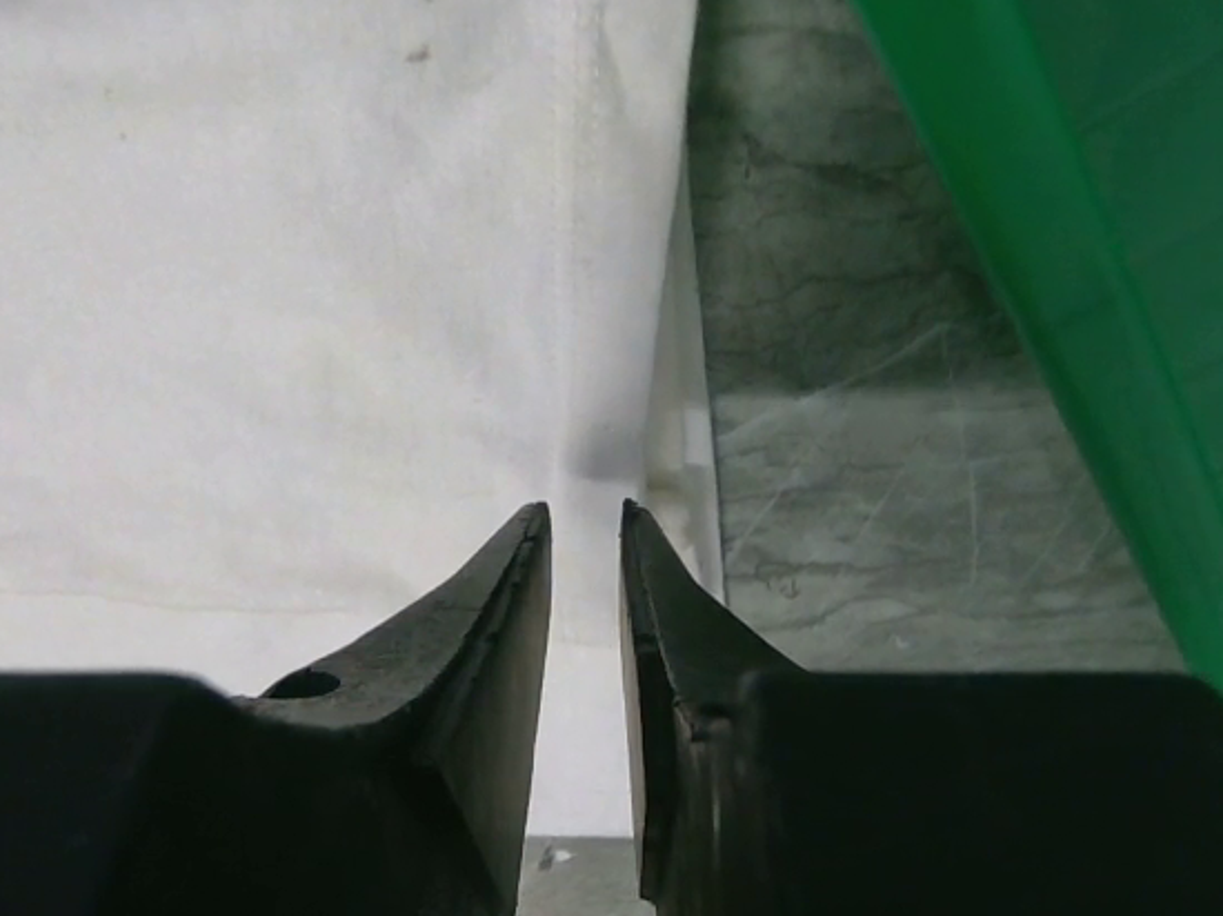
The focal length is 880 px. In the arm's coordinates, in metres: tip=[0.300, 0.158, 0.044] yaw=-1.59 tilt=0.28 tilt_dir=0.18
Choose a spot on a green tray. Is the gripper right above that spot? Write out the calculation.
Green tray: pixel (1097, 45)
Spot straight below the gripper: (593, 453)
Gap right in the image ≈ 0.076 m
Gap up in the image ≈ 0.071 m
Image right, in the arm's axes = (cos(yaw), sin(yaw)) = (cos(-1.59), sin(-1.59)) = (-0.019, -1.000)
Image up, in the arm's axes = (-sin(yaw), cos(yaw)) = (1.000, -0.019)
Move = gap right * image right + gap up * image up = 0.076 * (-0.019, -1.000) + 0.071 * (1.000, -0.019) = (0.070, -0.077) m
Goal = tip + move = (0.300, 0.158) + (0.070, -0.077) = (0.370, 0.081) m
Distance to move = sqrt(0.070^2 + (-0.077)^2) = 0.104 m
Lined up (within 0.02 m)? 0.104 >= 0.02, so no
